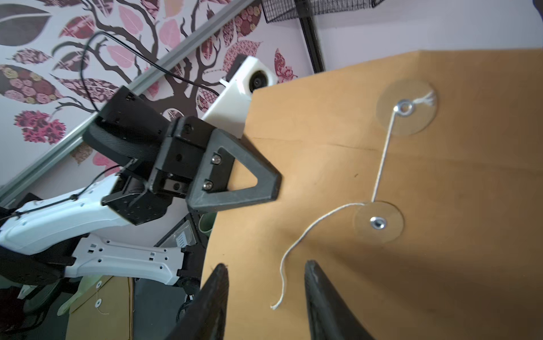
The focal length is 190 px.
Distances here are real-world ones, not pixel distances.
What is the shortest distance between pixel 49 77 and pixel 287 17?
0.666 metres

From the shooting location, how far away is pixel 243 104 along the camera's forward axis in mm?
185

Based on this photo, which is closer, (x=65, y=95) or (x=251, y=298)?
(x=251, y=298)

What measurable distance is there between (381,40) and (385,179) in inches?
26.17

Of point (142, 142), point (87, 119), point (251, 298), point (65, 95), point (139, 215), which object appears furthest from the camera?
point (87, 119)

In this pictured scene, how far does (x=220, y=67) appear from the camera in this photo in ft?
2.049

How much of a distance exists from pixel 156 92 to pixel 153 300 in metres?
0.600

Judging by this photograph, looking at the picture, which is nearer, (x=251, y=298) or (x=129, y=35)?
(x=251, y=298)

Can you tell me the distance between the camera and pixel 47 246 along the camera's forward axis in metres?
0.294

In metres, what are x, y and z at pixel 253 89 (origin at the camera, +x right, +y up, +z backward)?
(-0.017, 0.072, -0.180)

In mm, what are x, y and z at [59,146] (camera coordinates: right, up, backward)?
(-545, 57, -471)

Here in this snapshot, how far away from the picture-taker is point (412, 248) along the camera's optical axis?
0.083m

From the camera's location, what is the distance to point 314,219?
111 mm

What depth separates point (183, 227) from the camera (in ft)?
2.447

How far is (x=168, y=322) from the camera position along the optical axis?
54.0 cm

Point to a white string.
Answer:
(383,155)

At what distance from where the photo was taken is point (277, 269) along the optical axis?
121 mm

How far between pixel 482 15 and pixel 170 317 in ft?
3.285
